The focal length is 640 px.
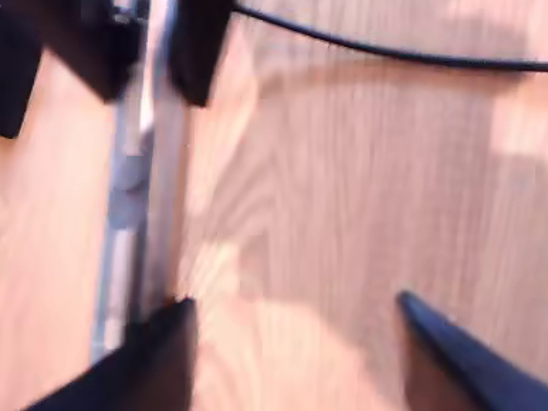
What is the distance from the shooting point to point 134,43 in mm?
127

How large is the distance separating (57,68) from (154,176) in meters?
0.261

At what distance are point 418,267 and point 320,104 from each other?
0.273 ft

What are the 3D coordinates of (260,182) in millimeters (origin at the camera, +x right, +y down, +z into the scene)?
(-6, -11, 296)

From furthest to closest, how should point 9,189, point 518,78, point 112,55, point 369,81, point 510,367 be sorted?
point 9,189 > point 369,81 > point 518,78 > point 112,55 > point 510,367

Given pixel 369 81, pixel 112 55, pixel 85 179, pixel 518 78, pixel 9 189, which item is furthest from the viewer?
pixel 9 189

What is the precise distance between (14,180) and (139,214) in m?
0.271

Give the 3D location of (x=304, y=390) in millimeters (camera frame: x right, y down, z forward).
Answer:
(13, 81, 284)

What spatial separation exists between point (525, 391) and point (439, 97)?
0.616 feet

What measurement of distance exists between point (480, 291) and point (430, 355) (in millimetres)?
156

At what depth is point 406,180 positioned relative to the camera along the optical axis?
267 mm

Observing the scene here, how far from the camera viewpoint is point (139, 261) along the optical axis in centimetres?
12.0

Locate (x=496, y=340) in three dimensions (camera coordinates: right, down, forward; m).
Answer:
(0.086, 0.052, 0.250)

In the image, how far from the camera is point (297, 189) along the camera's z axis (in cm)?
28.8

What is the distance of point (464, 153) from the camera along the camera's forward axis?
0.257 m

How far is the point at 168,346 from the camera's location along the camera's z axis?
0.109 m

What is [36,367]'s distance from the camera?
0.351 m

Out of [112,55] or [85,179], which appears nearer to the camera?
[112,55]

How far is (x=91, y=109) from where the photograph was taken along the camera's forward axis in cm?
34.1

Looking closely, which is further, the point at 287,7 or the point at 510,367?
the point at 287,7

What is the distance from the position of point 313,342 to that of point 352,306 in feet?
0.081

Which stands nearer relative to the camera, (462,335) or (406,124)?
(462,335)

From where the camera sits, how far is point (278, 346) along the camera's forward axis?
0.950ft
